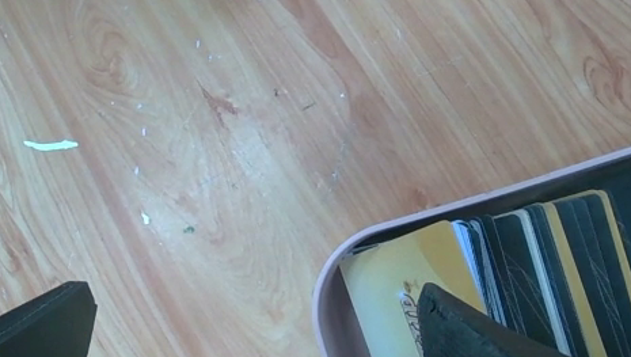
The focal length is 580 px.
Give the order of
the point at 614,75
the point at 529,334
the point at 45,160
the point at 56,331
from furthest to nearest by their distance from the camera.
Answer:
the point at 45,160 → the point at 614,75 → the point at 529,334 → the point at 56,331

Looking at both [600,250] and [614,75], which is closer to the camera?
[600,250]

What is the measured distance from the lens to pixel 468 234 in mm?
234

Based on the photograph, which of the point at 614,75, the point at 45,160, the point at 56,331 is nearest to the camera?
the point at 56,331

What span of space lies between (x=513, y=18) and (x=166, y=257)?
0.679ft

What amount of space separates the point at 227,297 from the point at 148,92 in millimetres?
118

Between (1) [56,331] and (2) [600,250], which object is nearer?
(1) [56,331]

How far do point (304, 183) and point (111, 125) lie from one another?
0.366 ft

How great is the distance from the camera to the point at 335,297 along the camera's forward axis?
0.254 metres

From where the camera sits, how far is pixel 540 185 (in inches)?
9.39

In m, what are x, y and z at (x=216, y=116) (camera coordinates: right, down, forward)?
(-0.052, -0.032, 0.305)

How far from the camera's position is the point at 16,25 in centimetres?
33.0

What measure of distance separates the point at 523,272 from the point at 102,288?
0.207m

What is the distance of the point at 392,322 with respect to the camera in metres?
0.245

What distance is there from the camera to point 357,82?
0.970ft

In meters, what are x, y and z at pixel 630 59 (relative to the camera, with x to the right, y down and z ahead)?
(0.142, -0.054, 0.279)

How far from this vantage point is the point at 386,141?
29.0 centimetres

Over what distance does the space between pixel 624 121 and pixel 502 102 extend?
0.053m

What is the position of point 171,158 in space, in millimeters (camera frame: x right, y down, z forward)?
(-76, -11, 305)

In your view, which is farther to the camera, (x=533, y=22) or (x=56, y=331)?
(x=533, y=22)

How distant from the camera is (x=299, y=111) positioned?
29.8 centimetres

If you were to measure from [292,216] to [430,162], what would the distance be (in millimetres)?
72

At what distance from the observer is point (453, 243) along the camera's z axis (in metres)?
0.235
